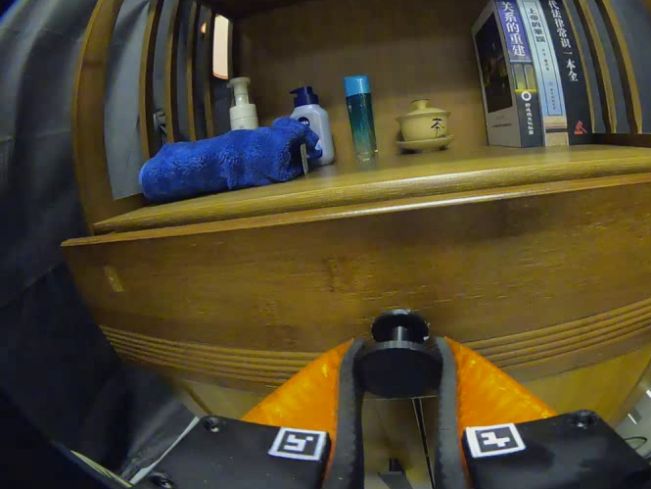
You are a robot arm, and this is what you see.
1. How far is the blue towel at x=224, y=162 from me, looking through this camera?
28.0 cm
2. Can you measure point x=311, y=78 to point x=631, y=263?
55.3 cm
3. Tell me the distance between the camera and the dark blue cap at x=304, y=98.
45.0 cm
